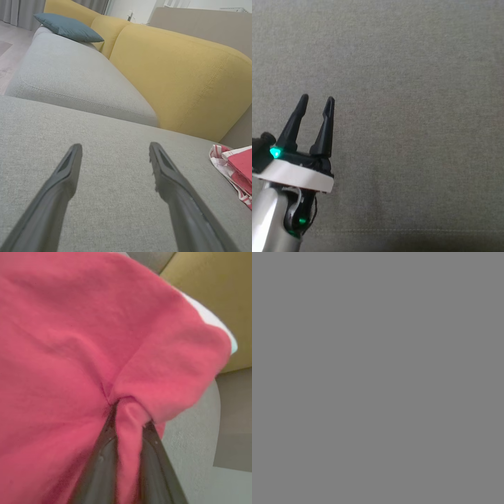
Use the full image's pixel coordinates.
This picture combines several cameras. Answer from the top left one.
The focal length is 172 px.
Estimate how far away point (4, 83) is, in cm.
110.1
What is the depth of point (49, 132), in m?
0.275
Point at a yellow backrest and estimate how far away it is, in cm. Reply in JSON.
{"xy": [187, 77], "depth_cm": 67.7}
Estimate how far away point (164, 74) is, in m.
0.800
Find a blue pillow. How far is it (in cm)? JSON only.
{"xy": [68, 28], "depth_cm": 141.0}
